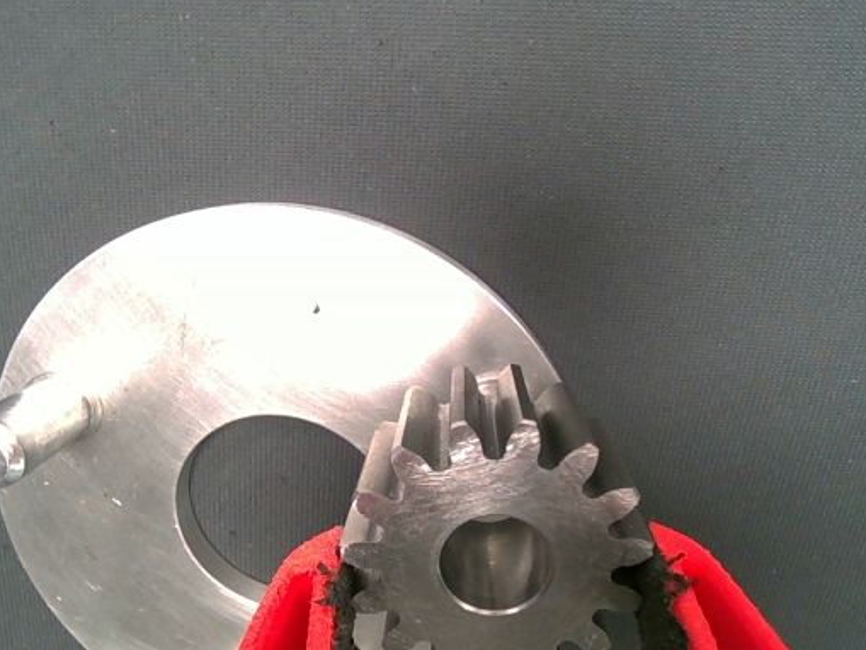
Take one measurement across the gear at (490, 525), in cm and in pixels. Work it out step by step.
Actual size ≈ 3.6 cm
Edge pixels: (358, 489), (630, 564)
Size in the image = √((630 - 358)² + (564 - 489)²) = 282 px
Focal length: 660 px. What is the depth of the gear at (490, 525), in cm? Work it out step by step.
Depth = focal length · actual size / size in the image = 660 · 3.6 / 282 = 8.4 cm
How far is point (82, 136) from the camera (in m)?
0.127
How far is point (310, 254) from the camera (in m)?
0.122
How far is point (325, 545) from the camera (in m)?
0.087
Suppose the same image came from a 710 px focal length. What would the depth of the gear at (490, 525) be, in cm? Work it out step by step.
Depth = focal length · actual size / size in the image = 710 · 3.6 / 282 = 9.1 cm
